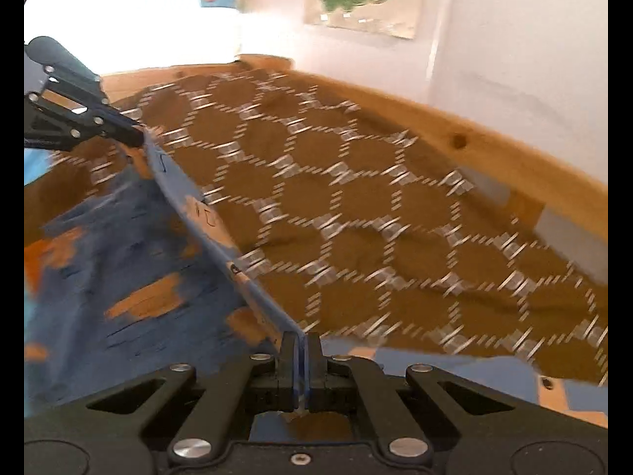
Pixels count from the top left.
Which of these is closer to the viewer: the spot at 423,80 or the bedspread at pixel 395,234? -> the bedspread at pixel 395,234
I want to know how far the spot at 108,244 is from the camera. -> approx. 34.7 centimetres
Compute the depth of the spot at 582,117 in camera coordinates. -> approx. 36.0 centimetres
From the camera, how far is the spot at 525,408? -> approx. 6.2 centimetres
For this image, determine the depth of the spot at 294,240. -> approx. 41.6 centimetres
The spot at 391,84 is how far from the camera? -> approx. 55.7 centimetres
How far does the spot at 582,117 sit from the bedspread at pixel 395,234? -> approx. 29.8 centimetres
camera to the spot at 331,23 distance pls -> approx. 60.2 centimetres
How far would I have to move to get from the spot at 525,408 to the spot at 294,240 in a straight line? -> approx. 36.1 centimetres
